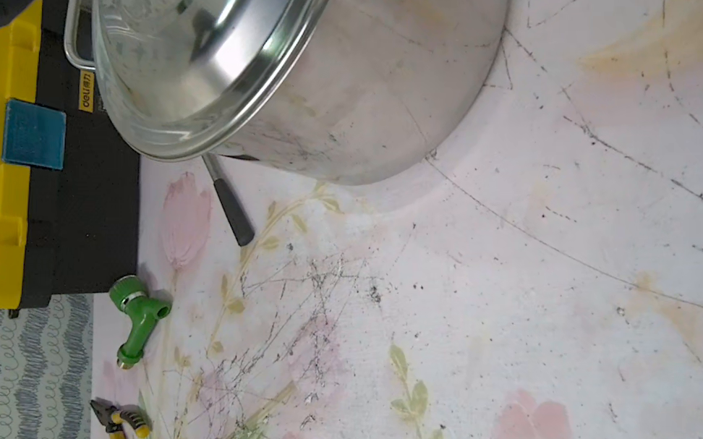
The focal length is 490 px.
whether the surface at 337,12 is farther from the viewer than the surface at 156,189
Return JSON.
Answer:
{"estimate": false}
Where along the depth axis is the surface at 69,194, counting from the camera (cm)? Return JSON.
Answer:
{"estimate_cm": 59}
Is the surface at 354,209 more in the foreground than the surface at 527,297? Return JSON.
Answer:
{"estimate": false}
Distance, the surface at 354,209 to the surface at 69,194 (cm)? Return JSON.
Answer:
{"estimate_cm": 38}
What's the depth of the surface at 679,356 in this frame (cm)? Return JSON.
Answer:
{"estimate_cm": 25}
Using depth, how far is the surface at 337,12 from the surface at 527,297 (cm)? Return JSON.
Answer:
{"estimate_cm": 20}
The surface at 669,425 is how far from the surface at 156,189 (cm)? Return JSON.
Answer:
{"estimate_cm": 59}
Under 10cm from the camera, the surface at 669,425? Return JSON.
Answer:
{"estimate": false}
